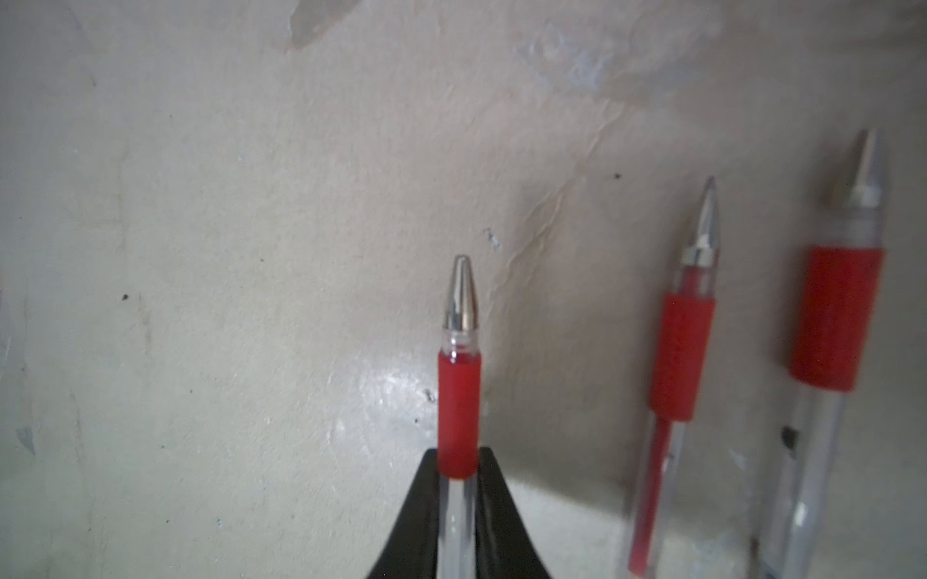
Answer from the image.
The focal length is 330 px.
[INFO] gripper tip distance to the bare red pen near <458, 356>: 39 mm
